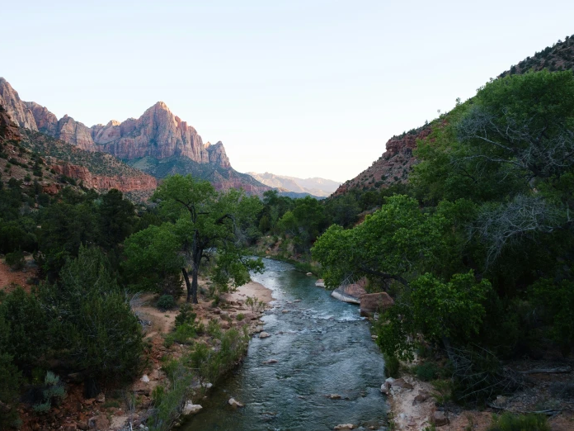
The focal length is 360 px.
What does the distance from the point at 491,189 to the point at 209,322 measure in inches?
577

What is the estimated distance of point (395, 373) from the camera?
530 inches

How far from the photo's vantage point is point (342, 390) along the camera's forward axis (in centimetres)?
1306

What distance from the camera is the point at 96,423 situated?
9.90 meters

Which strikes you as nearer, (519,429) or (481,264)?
(519,429)

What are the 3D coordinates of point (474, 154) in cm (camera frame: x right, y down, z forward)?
(762, -245, 1419)

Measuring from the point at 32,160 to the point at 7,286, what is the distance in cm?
3787

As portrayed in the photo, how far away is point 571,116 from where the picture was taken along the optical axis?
12515 mm

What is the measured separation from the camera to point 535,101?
13.0 metres

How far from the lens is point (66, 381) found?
10.8 meters

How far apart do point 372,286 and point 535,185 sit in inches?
578

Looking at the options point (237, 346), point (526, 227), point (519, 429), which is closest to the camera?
point (519, 429)

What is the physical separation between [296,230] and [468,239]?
44982 millimetres

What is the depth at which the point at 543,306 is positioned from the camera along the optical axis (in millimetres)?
10812

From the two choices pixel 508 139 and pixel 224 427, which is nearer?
pixel 224 427

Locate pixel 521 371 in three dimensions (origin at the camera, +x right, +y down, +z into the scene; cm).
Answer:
(703, 468, 1043)

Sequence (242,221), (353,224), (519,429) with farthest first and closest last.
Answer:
(353,224) → (242,221) → (519,429)

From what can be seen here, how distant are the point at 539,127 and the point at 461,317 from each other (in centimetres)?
795

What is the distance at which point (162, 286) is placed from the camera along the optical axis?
2265 cm

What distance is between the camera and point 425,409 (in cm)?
1062

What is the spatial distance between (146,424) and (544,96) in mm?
17016

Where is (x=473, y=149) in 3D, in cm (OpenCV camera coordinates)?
(774, -275, 1449)

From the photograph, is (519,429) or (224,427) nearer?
(519,429)
